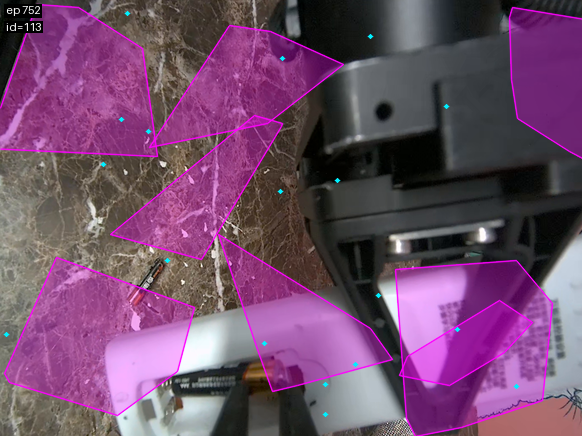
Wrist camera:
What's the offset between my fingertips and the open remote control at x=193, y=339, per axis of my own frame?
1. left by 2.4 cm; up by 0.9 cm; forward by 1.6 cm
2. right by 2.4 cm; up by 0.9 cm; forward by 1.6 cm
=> 1
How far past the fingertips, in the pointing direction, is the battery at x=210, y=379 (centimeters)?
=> 0.9 cm
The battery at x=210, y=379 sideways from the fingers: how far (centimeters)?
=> Left by 1.7 cm
